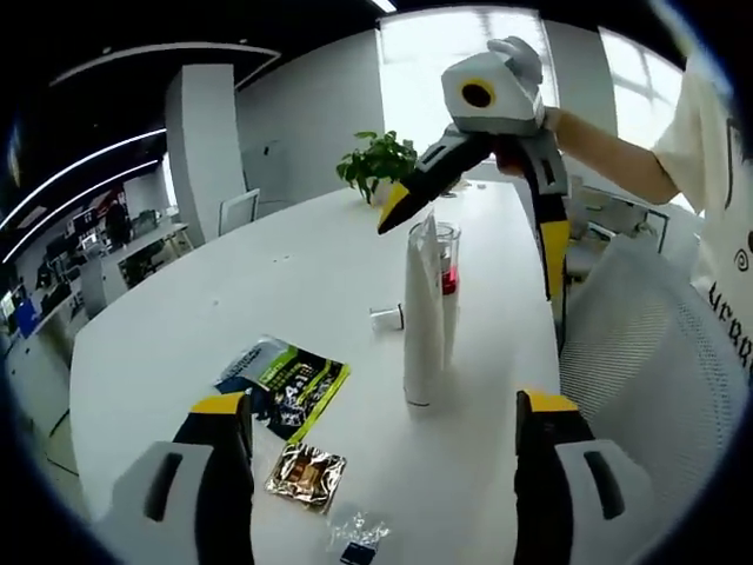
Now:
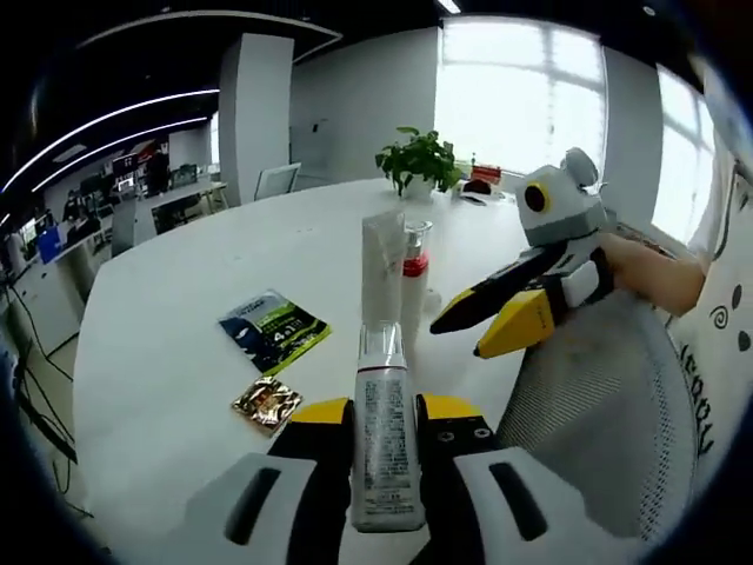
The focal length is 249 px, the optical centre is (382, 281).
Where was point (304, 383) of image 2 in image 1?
[338, 442]
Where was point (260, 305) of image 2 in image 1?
[256, 356]
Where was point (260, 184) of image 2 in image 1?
[222, 217]
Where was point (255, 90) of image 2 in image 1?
[202, 122]
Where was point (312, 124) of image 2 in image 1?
[263, 147]
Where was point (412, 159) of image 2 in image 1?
[375, 163]
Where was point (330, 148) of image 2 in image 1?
[284, 169]
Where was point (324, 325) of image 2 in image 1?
[339, 366]
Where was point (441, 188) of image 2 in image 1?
hidden
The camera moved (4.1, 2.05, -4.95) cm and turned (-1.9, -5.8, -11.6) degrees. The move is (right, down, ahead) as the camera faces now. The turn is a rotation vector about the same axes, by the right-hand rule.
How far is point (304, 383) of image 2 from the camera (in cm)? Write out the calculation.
In image 1: (338, 442)
Lens distortion: too large to triangulate
Estimated depth ≈ 26.0 cm
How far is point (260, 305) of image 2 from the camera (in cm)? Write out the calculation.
In image 1: (256, 356)
Lens distortion: too large to triangulate
Estimated depth ≈ 37.2 cm
